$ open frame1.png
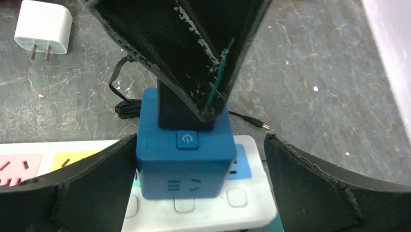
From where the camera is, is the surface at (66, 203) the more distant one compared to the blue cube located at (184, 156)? No
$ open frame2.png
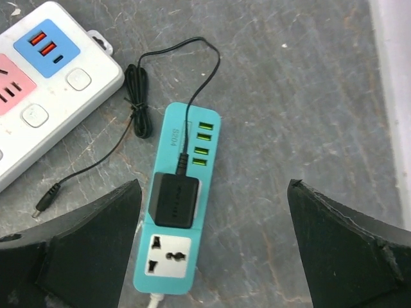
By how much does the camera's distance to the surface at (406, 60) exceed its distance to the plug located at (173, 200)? The depth offset of the surface at (406, 60) relative to the plug located at (173, 200) is 135 mm.
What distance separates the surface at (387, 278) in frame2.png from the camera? The surface at (387, 278) in frame2.png is at a depth of 61 mm.
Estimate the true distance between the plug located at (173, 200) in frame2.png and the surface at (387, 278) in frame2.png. distance from the plug located at (173, 200) in frame2.png to the surface at (387, 278) in frame2.png is roughly 137 mm
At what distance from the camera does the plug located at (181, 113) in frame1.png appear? The depth of the plug located at (181, 113) in frame1.png is 127 mm.
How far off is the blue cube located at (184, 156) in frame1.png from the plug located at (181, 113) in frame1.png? Measured point to point, the plug located at (181, 113) in frame1.png and the blue cube located at (184, 156) in frame1.png are 25 mm apart.
